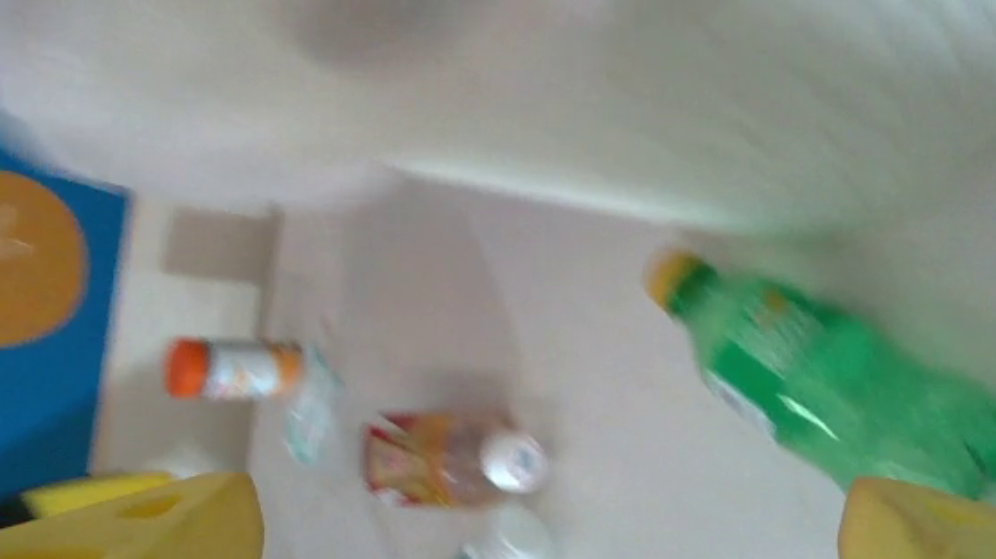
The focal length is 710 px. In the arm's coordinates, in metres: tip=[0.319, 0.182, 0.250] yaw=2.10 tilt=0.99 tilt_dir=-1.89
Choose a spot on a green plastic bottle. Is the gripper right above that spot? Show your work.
Green plastic bottle: at (793, 363)
Going straight down, the gripper lands at: (969, 454)
Gap right in the picture ≈ -0.051 m
Gap up in the picture ≈ 0.031 m
Picture right, in the arm's axes = (cos(yaw), sin(yaw)) = (cos(2.10), sin(2.10)) = (-0.505, 0.863)
Picture up, in the arm's axes = (-sin(yaw), cos(yaw)) = (-0.863, -0.505)
Move = gap right * picture right + gap up * picture up = -0.051 * (-0.505, 0.863) + 0.031 * (-0.863, -0.505) = (-0.001, -0.060) m
Target = tip + move = (0.319, 0.182) + (-0.001, -0.060) = (0.318, 0.122) m
Length of the move = sqrt((-0.001)^2 + (-0.060)^2) = 0.060 m
Lined up (within 0.02 m)? 0.060 >= 0.02, so no
